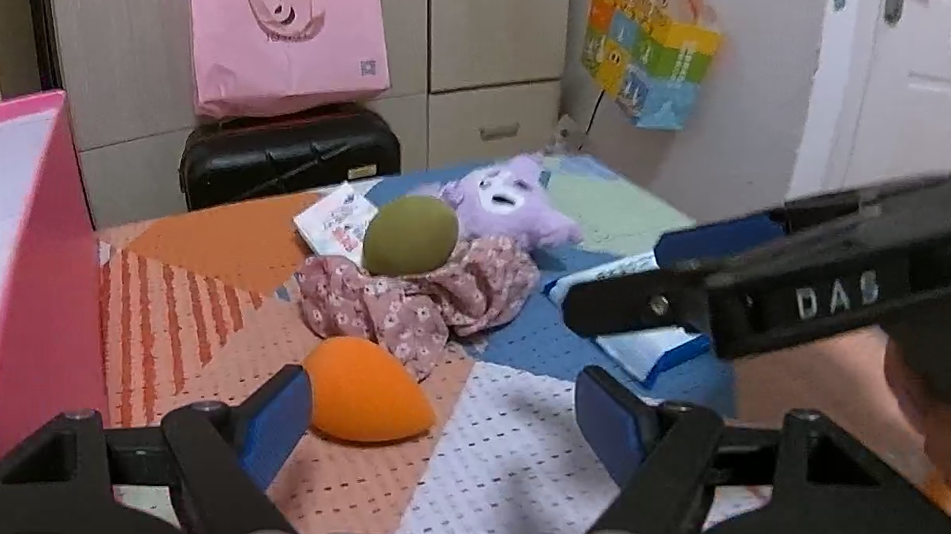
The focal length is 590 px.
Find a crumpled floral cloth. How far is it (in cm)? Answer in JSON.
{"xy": [416, 297], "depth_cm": 26.1}
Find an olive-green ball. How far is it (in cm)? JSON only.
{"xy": [410, 234], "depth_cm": 26.7}
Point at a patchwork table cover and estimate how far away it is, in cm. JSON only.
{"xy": [511, 462], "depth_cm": 21.6}
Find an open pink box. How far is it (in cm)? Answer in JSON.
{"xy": [46, 257], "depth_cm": 17.2}
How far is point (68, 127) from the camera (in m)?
0.273
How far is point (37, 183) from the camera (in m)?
0.174
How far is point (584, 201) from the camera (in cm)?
42.1
